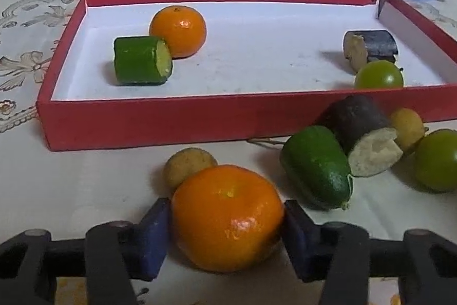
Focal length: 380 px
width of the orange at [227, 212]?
It's about 0.039 metres across.

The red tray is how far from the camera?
That's 0.295 metres.

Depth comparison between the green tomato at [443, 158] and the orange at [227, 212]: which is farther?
The green tomato is farther.

